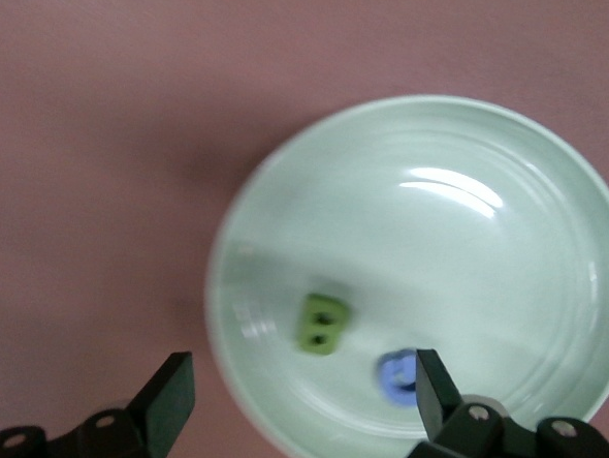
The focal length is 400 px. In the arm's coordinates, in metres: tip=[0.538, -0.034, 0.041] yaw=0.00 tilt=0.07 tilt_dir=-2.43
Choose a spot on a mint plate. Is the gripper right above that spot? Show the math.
Mint plate: at (576, 223)
Where the gripper would land: (312, 320)
Error right in the image: about 0.124 m
Error up in the image: about 0.050 m
Image right, in the arm's axes = (cos(yaw), sin(yaw)) = (cos(0.00), sin(0.00)) = (1.000, 0.000)
Image up, in the arm's axes = (-sin(yaw), cos(yaw)) = (0.000, 1.000)
Move = error right * image right + error up * image up = 0.124 * (1.000, 0.000) + 0.050 * (0.000, 1.000) = (0.124, 0.050) m
Target = tip + move = (0.538, -0.034) + (0.124, 0.050) = (0.662, 0.016) m
Distance to move = sqrt(0.124^2 + 0.050^2) = 0.134 m
Lined up (within 0.02 m)? 0.134 >= 0.02, so no
